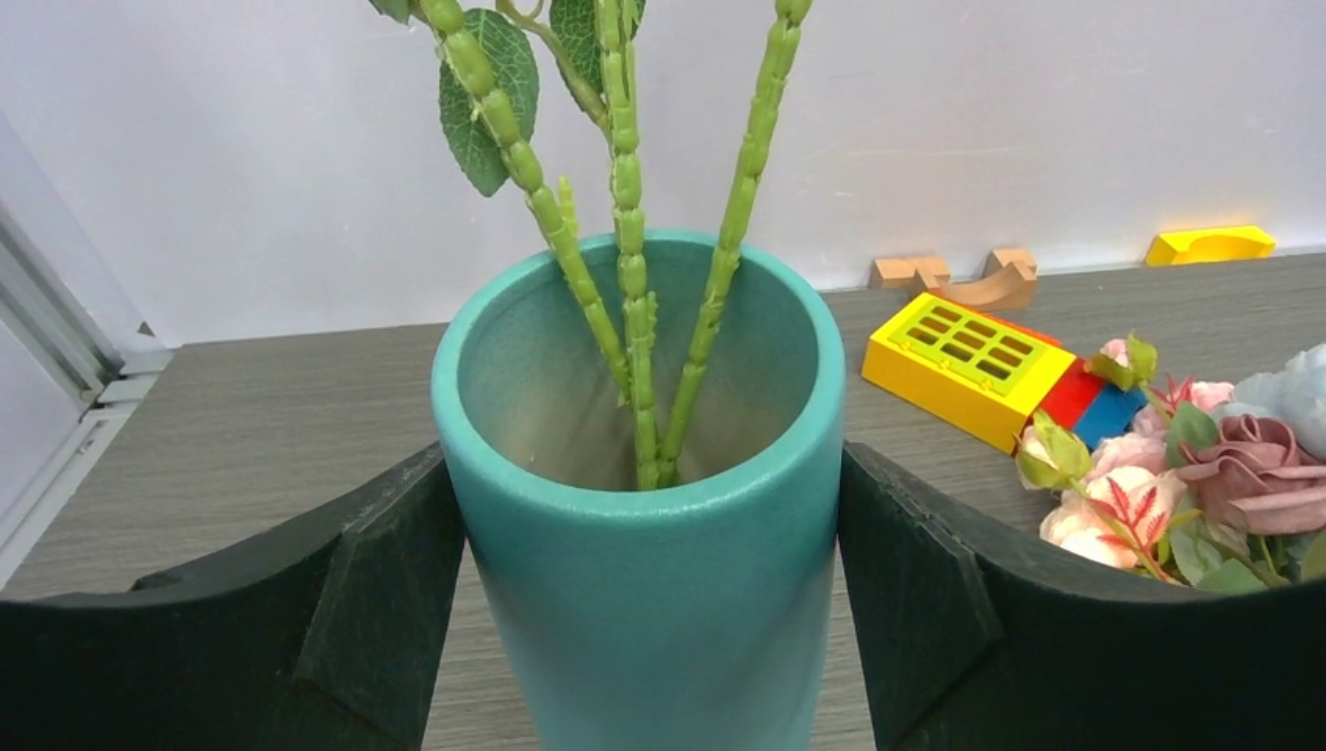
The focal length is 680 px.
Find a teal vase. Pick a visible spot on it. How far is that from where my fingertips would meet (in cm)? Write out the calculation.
Where the fingertips would meet: at (648, 460), depth ≈ 14.9 cm
Teal vase: at (655, 587), depth ≈ 9.5 cm
Forward = object depth - fingertip depth = 9.5 - 14.9 = -5.4 cm
Right of the fingertips ≈ 0.2 cm
Down from the fingertips ≈ 1.1 cm
Straight-line distance = sqrt(forward^2 + right^2 + down^2) = sqrt((-5.4)^2 + 0.2^2 + 1.1^2) = 5.5 cm
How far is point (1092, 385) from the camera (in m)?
0.359
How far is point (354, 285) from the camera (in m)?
0.480
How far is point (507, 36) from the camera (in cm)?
11.5
